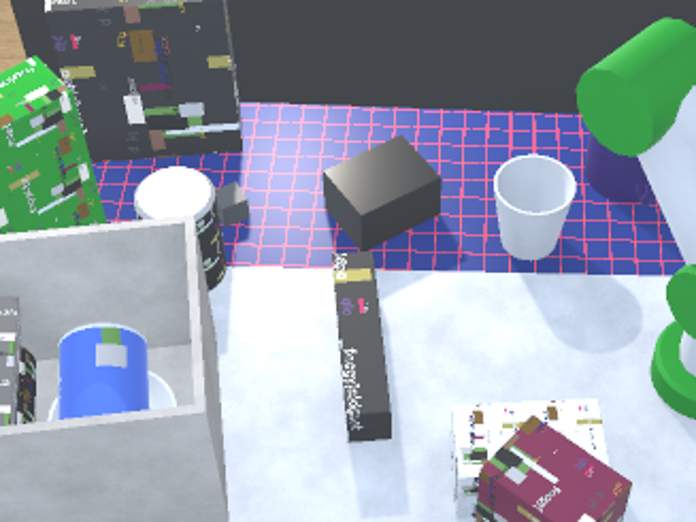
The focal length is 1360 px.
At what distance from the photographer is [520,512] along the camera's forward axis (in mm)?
986

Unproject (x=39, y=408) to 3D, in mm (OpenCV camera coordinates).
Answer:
(-278, 132, 1227)

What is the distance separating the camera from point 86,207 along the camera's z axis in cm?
129.2

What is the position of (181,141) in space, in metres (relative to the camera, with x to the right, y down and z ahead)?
(-0.171, -0.122, 1.416)

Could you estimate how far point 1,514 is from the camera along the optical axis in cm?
109.5

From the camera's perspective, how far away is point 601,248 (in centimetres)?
133.4

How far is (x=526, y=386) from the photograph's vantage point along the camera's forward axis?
122.8 cm

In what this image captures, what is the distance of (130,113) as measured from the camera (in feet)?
4.53

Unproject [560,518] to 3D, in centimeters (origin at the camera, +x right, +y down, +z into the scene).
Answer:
(15.2, 18.4, 96.0)

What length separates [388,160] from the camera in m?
1.34

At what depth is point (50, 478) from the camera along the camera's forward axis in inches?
41.83

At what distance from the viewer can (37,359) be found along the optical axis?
1.26 m
